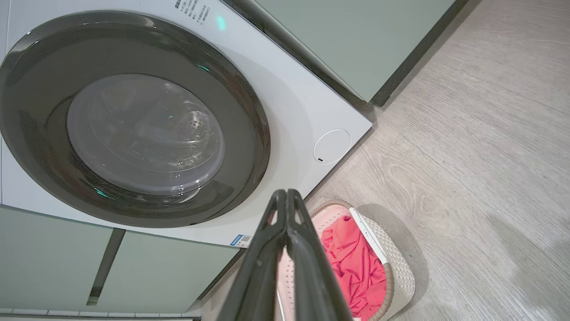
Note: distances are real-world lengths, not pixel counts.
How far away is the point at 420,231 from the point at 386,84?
0.36m

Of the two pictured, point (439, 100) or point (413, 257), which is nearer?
point (413, 257)

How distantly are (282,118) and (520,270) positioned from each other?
499mm

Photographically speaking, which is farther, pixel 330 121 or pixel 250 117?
pixel 330 121

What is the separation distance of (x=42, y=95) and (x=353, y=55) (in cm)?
59.4

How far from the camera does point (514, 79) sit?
411mm

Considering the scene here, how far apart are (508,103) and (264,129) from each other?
48.7 centimetres

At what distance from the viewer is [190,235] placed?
2.249ft

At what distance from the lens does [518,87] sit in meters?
0.40

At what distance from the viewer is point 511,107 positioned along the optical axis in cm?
39.8

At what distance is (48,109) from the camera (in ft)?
1.21

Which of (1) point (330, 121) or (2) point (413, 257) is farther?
(1) point (330, 121)

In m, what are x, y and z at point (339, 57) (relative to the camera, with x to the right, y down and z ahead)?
(0.123, -0.225, 0.484)

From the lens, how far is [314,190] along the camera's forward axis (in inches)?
29.15

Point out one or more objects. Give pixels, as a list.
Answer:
- laundry basket (398, 268)

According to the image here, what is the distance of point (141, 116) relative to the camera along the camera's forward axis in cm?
46.1

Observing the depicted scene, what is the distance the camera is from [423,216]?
0.46 m

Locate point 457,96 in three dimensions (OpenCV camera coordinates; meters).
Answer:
(0.397, -0.143, 0.489)
